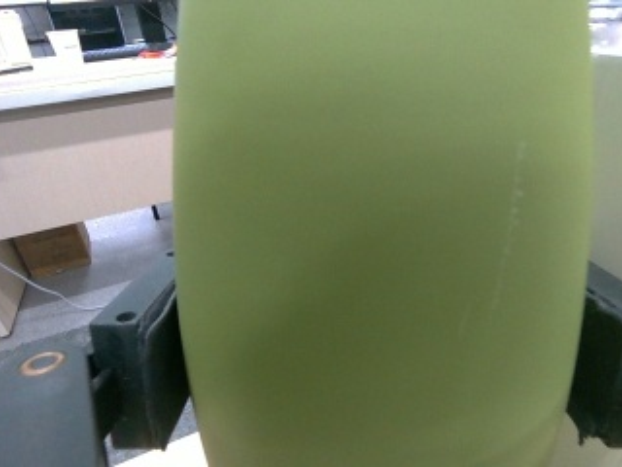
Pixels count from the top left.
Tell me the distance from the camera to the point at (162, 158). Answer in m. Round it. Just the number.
1.3

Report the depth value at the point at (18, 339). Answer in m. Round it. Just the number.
1.4

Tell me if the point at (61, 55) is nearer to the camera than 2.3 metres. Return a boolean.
true

